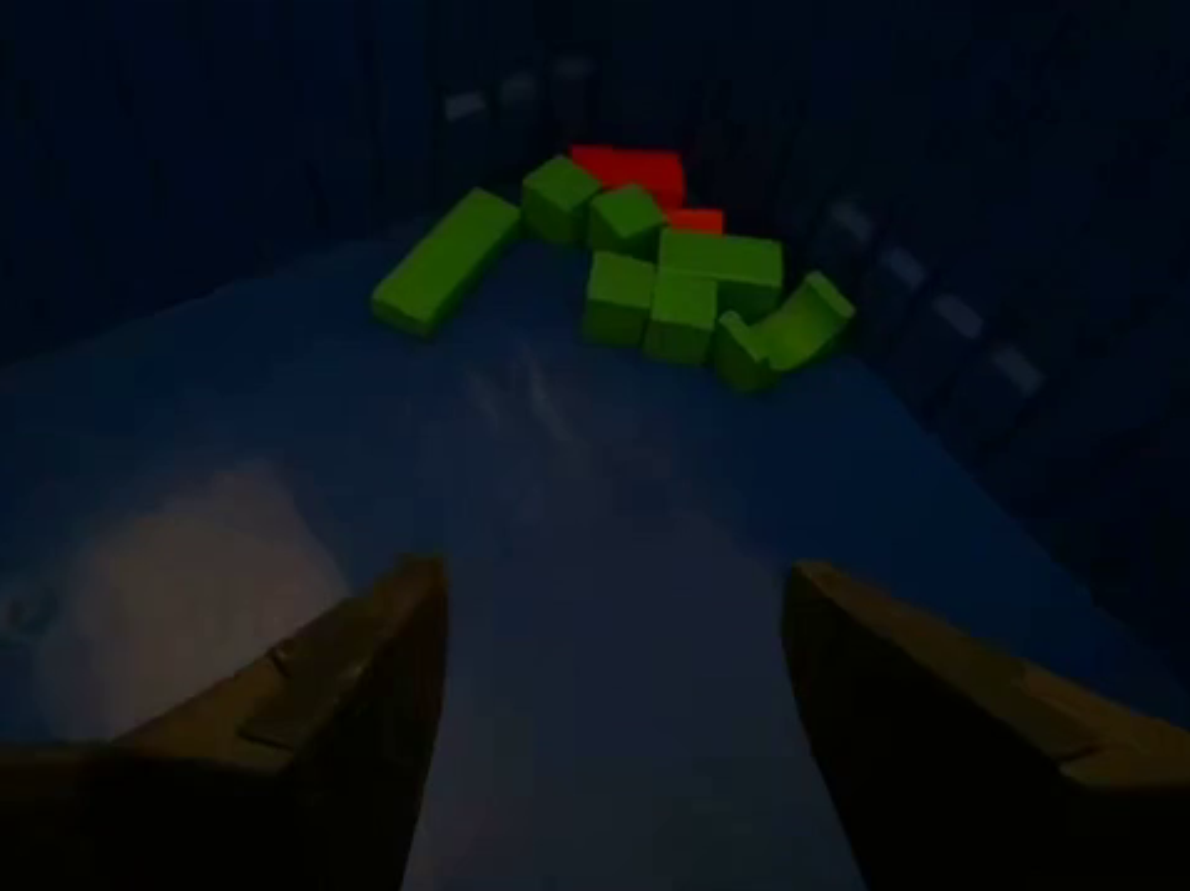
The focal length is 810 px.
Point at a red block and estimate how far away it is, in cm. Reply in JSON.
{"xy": [618, 165], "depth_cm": 43.2}
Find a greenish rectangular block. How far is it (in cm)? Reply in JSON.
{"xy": [735, 260], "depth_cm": 38.9}
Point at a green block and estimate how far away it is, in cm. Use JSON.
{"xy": [419, 294], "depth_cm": 37.7}
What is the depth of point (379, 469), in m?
0.347
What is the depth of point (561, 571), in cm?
33.0
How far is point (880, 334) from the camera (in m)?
0.379
